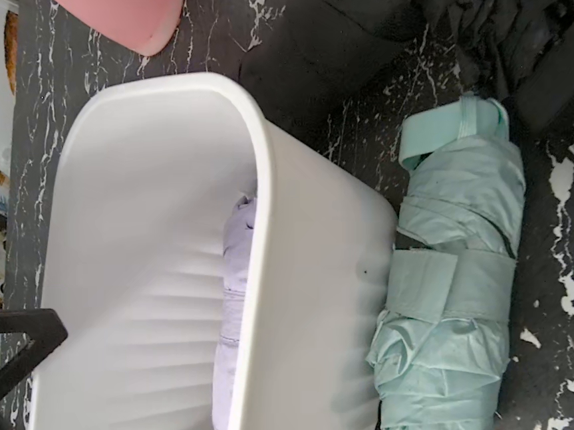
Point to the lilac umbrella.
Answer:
[234,288]

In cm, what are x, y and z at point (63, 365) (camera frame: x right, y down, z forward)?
(-12.8, 8.3, 26.8)

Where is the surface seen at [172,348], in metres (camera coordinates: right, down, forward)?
(-0.078, 0.089, 0.314)

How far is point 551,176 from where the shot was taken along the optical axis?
0.724 feet

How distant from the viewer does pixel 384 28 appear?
0.26 m

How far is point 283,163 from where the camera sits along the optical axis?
16.8 centimetres

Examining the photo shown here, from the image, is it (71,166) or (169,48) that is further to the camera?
(169,48)

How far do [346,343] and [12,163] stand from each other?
2.157 feet

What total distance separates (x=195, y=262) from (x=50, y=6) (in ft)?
1.67

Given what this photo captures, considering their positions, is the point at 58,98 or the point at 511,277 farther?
the point at 58,98

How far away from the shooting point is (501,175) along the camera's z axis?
0.676ft

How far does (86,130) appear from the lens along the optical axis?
0.26 metres

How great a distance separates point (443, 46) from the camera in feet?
0.90

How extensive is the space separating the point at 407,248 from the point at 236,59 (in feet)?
0.81

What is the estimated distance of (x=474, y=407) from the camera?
0.18m

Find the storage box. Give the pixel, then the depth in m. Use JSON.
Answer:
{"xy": [314, 331], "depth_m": 0.185}

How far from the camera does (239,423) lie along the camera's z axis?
153 millimetres

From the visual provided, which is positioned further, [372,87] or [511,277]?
[372,87]

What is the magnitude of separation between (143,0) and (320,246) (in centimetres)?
34.2
